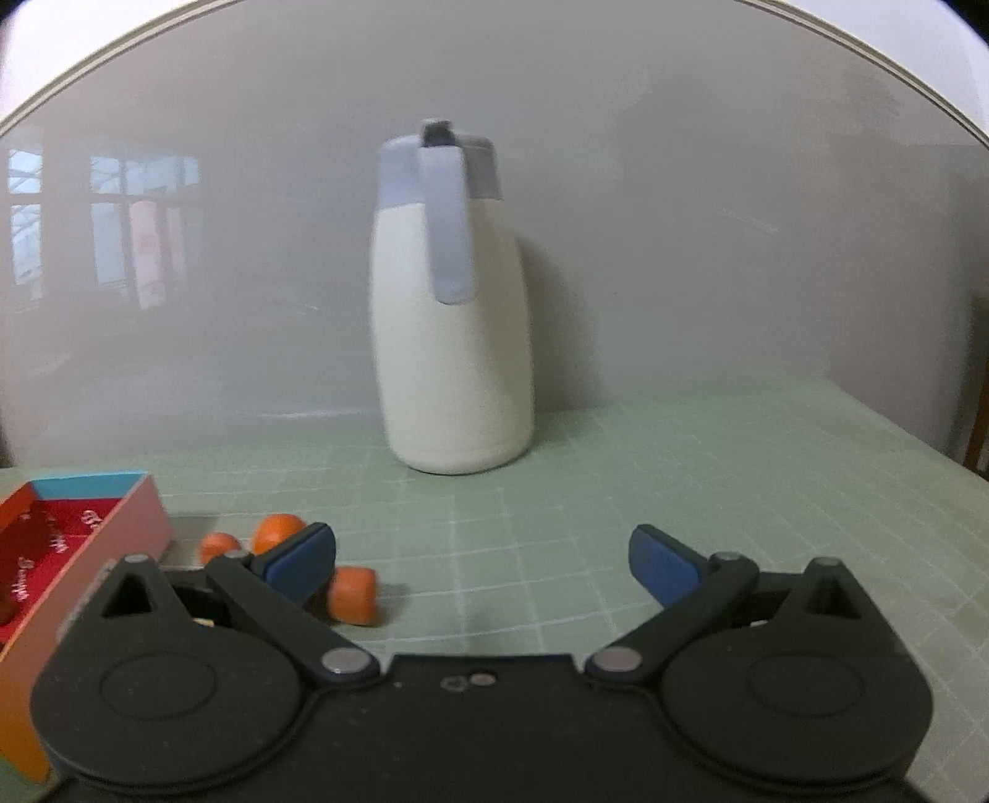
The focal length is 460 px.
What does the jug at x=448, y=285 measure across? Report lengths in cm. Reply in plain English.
I'd say 12.0 cm.
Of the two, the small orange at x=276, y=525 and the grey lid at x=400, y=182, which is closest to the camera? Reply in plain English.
The nearer one is the small orange.
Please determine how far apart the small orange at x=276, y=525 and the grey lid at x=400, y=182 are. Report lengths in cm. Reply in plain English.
Roughly 24.5 cm.
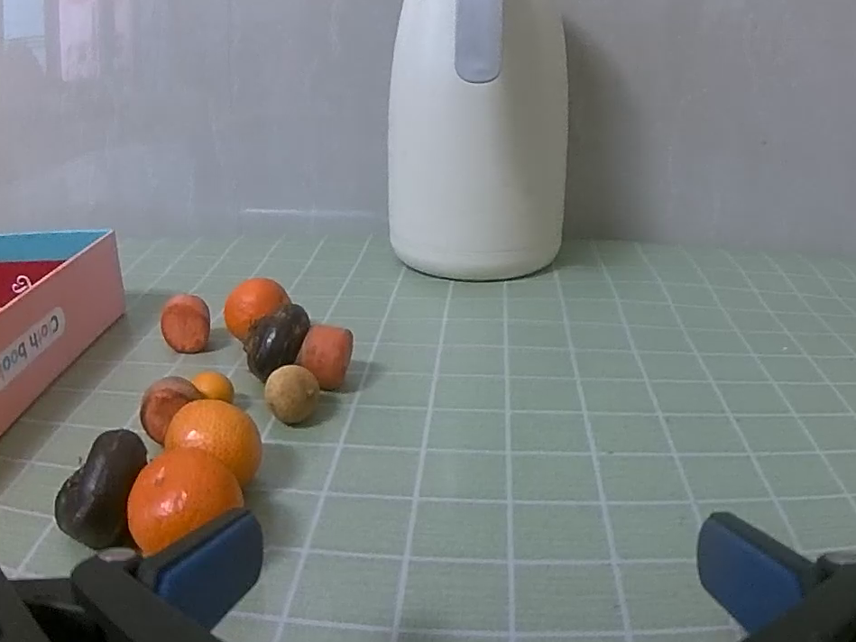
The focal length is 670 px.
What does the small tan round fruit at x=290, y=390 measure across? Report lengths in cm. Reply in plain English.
I'd say 2.5 cm.
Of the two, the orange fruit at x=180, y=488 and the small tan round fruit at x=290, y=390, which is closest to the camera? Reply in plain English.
The nearer one is the orange fruit.
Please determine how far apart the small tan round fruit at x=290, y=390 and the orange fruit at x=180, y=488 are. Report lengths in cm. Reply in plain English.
Roughly 9.5 cm.
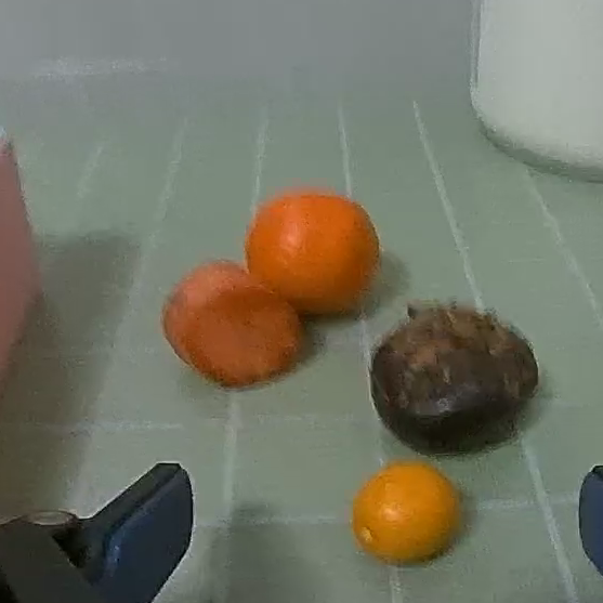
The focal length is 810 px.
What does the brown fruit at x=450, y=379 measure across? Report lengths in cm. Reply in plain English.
I'd say 3.8 cm.
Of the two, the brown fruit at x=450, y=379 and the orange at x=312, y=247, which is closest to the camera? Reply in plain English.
The nearer one is the brown fruit.
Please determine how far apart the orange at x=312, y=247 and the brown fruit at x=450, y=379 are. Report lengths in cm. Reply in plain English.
Roughly 6.2 cm.
